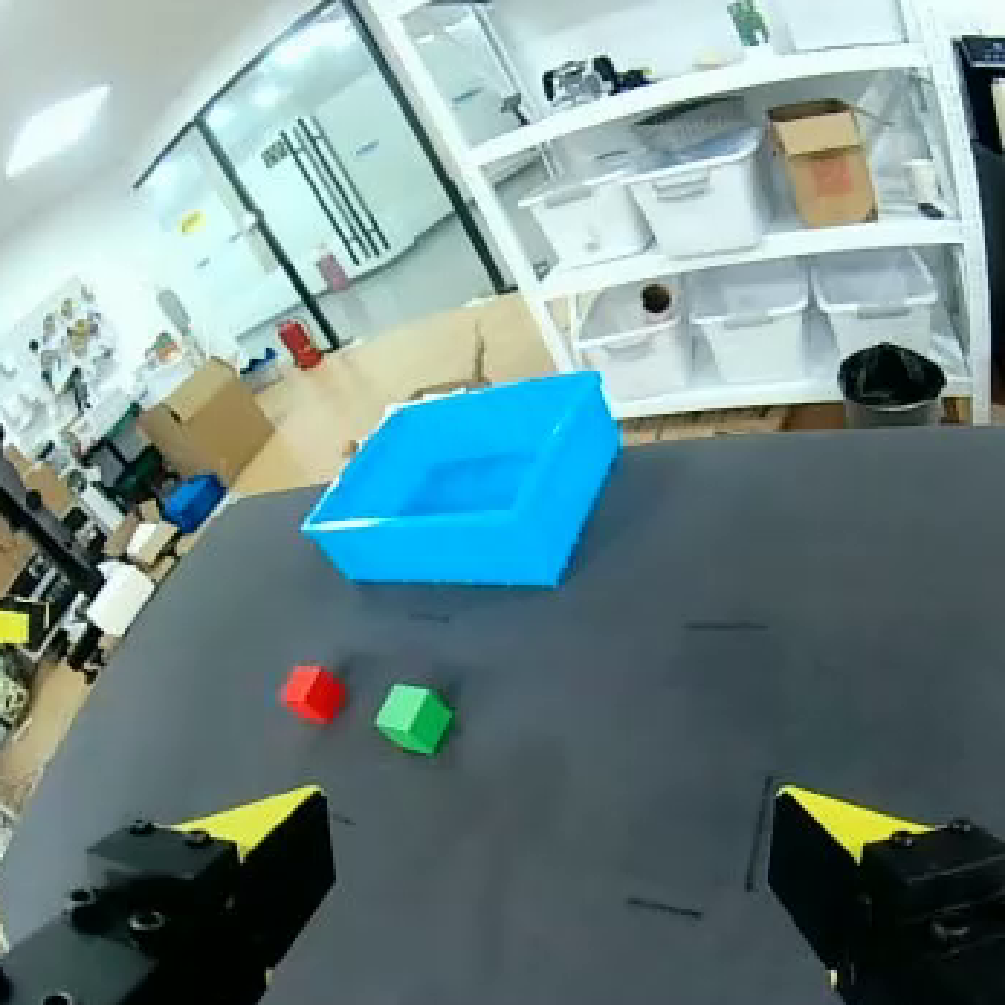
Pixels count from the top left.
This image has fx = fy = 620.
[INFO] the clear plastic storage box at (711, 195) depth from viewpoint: 1077 mm
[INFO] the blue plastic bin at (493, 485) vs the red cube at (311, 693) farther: the blue plastic bin
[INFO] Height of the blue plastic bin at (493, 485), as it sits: 74 mm
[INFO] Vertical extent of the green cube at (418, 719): 27 mm
